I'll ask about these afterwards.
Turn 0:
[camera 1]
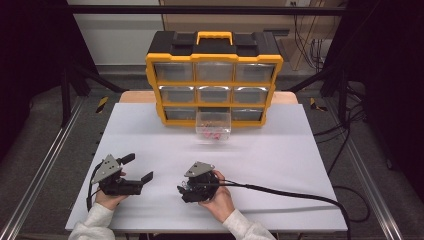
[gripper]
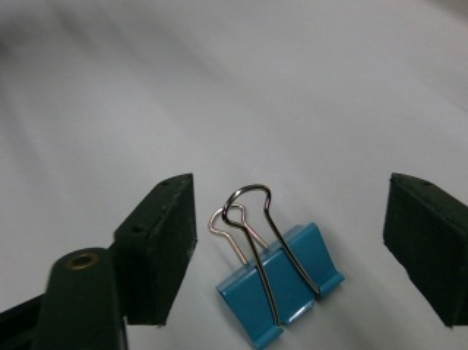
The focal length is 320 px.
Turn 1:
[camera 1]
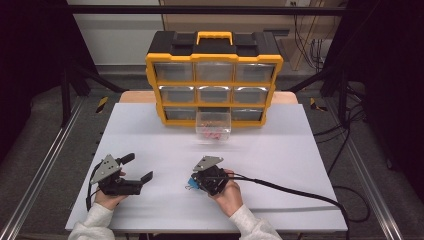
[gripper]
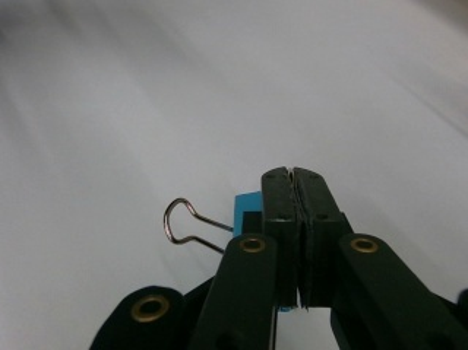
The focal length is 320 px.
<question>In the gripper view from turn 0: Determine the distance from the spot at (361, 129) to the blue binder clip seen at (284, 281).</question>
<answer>9.5 cm.</answer>
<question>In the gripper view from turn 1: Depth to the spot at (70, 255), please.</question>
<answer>15.4 cm.</answer>
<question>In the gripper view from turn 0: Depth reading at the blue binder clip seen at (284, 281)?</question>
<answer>11.2 cm.</answer>
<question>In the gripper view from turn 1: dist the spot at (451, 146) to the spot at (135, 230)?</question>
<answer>17.2 cm.</answer>
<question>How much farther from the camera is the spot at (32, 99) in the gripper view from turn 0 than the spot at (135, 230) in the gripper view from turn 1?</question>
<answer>3.4 cm.</answer>
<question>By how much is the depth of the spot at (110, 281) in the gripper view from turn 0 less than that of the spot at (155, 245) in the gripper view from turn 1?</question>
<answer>9.4 cm.</answer>
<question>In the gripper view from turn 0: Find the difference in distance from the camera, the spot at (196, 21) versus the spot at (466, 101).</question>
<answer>5.5 cm.</answer>
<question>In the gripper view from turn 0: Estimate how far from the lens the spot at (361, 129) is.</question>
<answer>16.3 cm.</answer>
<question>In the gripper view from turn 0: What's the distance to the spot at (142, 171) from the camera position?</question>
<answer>16.0 cm.</answer>
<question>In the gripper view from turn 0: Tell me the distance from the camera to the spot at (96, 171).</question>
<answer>16.2 cm.</answer>
